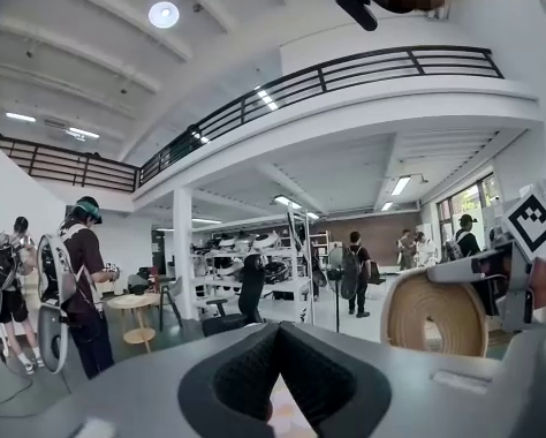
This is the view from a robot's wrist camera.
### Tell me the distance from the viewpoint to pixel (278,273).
214 centimeters

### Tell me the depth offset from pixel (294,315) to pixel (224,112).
102 centimeters

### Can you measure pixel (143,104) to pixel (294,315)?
712 centimeters

